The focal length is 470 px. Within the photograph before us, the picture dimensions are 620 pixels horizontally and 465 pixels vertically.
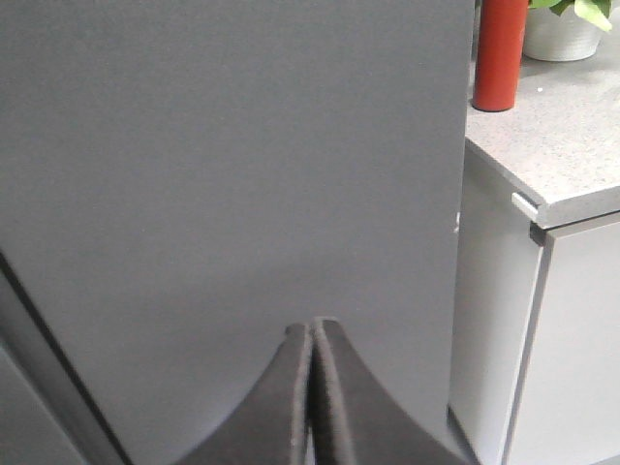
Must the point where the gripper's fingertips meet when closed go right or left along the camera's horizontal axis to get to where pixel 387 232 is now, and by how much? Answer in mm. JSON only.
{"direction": "right", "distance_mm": 79}

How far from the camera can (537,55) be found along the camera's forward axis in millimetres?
969

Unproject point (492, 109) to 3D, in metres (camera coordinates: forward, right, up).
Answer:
(0.790, 0.296, 0.186)

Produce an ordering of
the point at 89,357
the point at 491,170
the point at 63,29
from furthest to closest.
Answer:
the point at 491,170
the point at 89,357
the point at 63,29

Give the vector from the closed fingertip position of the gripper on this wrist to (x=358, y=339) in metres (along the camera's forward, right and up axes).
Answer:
(0.467, 0.055, -0.112)

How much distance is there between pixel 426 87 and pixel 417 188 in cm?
10.5

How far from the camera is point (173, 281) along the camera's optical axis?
0.48 m

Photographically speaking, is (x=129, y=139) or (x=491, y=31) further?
(x=491, y=31)

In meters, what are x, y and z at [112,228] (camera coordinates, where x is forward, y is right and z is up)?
(0.440, -0.185, -0.005)

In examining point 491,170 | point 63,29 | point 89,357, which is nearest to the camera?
point 63,29

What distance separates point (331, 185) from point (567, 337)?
548 mm

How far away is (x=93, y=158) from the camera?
1.314ft

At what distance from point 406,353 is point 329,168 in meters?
0.30

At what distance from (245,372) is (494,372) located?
1.767 feet

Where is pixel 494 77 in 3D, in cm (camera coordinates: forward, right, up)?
(74.9, 28.3, 22.7)

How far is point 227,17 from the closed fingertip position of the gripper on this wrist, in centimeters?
31.1

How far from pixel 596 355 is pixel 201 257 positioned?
28.37 inches

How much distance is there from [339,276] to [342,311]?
0.173ft

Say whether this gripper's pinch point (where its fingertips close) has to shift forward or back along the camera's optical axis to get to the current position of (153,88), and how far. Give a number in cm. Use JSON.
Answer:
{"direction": "forward", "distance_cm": 26.1}

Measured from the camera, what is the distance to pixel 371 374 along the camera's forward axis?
0.09 meters

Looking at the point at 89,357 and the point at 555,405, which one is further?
the point at 555,405

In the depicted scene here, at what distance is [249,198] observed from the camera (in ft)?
1.48

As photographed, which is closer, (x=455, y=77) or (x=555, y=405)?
(x=455, y=77)

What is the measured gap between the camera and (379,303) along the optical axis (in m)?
0.56

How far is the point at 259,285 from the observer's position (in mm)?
508

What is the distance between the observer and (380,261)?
0.53 meters

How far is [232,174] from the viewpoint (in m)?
0.43
